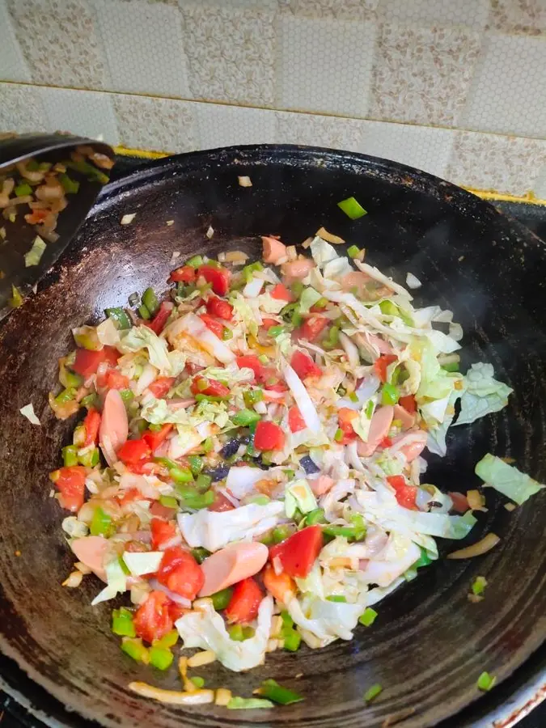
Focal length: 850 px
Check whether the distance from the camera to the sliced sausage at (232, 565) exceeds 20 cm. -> yes
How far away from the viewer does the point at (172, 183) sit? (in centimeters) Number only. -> 46.6
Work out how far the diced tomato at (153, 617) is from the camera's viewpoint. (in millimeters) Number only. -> 384
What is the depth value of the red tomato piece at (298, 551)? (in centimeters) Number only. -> 40.0
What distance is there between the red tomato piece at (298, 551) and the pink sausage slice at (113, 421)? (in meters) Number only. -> 0.122
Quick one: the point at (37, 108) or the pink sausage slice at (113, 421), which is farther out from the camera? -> point at (37, 108)
